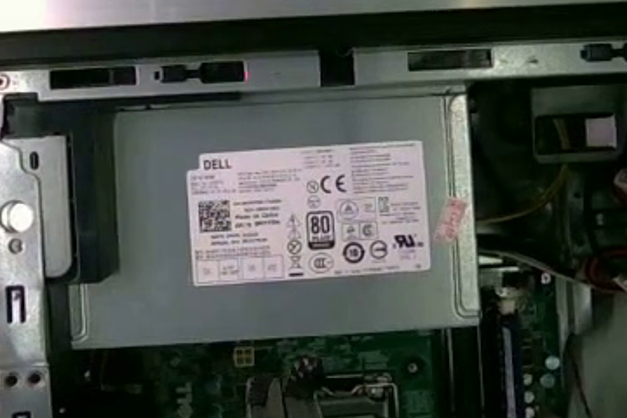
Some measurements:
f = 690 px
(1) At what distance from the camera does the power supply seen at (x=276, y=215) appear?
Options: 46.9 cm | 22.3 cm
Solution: 22.3 cm
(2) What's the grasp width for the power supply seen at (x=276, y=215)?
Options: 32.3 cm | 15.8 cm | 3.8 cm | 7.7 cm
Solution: 7.7 cm
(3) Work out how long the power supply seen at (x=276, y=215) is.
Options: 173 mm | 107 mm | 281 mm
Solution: 107 mm
